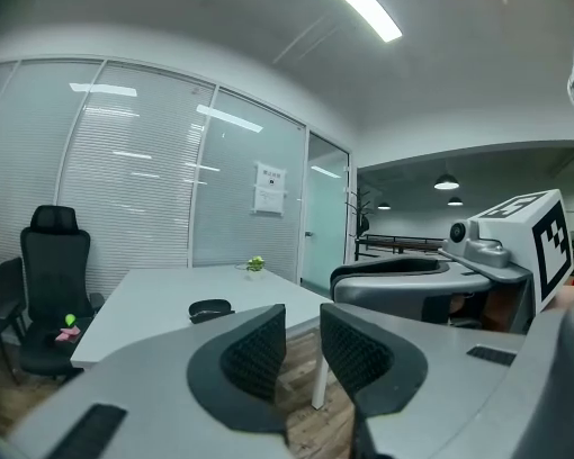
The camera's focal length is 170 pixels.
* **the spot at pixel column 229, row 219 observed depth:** 141.4 centimetres
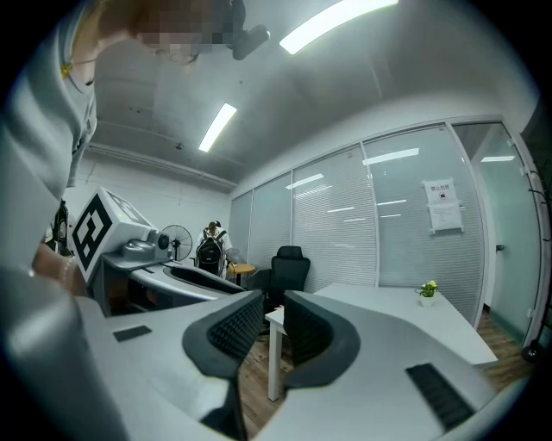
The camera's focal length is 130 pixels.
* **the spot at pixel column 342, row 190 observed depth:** 138.0 centimetres
